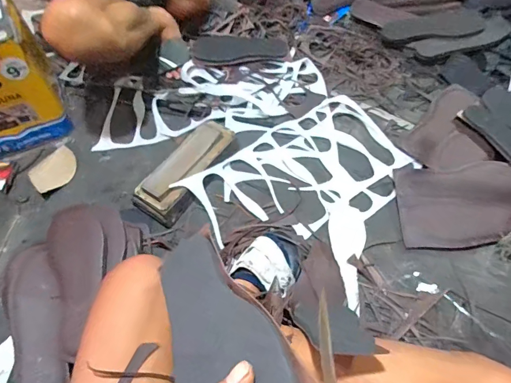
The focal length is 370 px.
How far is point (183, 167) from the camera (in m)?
0.748
